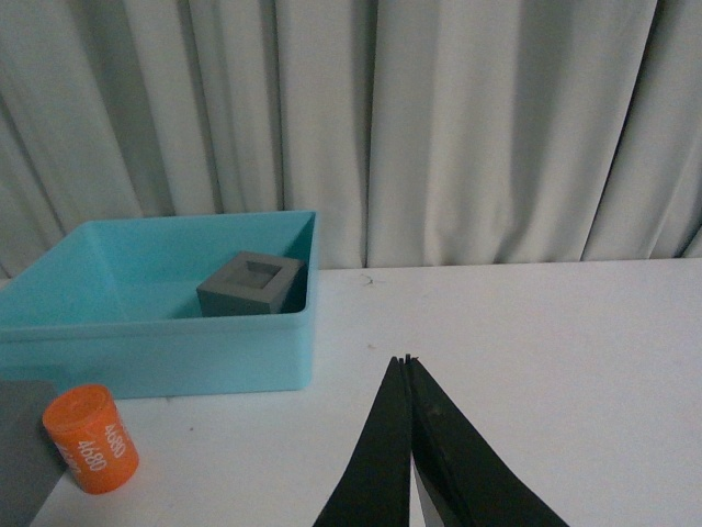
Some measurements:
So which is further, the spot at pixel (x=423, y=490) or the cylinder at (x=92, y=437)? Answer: The cylinder at (x=92, y=437)
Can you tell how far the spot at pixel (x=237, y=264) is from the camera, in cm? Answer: 50.2 centimetres
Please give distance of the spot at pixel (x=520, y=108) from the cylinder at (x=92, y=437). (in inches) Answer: 21.4 inches
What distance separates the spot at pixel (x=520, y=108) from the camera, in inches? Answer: 20.4 inches
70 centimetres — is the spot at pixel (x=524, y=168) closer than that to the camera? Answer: Yes
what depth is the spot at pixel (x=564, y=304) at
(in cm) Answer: 55.5 centimetres
